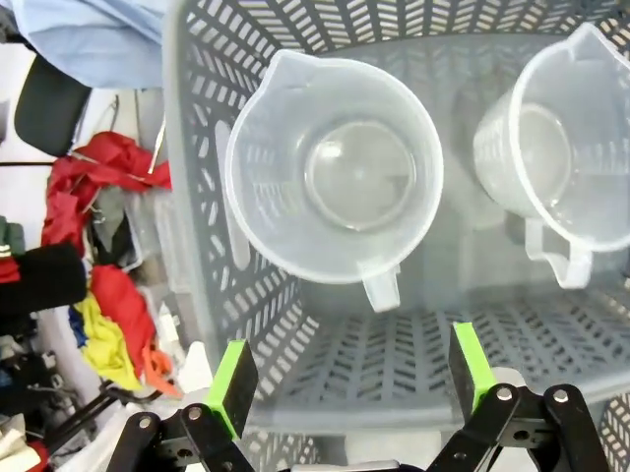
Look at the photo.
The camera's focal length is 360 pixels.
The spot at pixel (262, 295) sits 9 inches from the camera.
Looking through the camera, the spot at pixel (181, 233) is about 6 inches away.
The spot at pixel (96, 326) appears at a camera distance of 45 inches.
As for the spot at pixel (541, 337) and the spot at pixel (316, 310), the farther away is the spot at pixel (316, 310).
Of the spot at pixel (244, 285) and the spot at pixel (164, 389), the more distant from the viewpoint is the spot at pixel (164, 389).
